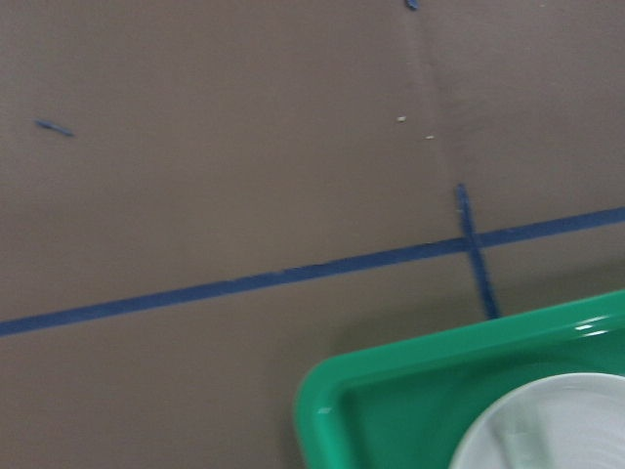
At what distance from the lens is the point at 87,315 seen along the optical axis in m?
0.320

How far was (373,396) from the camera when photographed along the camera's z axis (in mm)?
280

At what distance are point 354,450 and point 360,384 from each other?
1.57 inches

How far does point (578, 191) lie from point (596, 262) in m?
0.047

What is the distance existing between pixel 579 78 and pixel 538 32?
4.2 cm

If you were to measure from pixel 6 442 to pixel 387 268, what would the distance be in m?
0.286

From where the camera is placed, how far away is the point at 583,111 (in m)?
0.305

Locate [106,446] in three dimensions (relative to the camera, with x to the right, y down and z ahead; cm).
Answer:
(-13.9, 14.1, 30.6)

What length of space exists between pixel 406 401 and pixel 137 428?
18.0 centimetres

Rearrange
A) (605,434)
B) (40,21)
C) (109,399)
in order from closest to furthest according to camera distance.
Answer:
1. (605,434)
2. (109,399)
3. (40,21)

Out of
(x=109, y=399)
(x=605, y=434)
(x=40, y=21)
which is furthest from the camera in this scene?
(x=40, y=21)

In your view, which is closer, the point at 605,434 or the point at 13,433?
the point at 605,434

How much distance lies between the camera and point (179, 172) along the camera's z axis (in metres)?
0.314

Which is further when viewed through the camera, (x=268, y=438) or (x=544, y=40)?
(x=544, y=40)

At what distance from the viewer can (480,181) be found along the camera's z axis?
30.2 cm

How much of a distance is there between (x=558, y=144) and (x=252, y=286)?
225 millimetres

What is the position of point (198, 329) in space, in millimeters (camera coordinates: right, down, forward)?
(-76, 62, 303)

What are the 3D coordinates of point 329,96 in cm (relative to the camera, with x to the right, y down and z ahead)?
(1.1, -9.7, 31.4)

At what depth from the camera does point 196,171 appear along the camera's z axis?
0.313m

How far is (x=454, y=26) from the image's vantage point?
31.5 centimetres

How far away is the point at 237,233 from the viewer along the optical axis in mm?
306

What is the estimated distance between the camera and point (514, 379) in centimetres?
27.9

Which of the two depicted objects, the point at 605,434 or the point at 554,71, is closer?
the point at 605,434
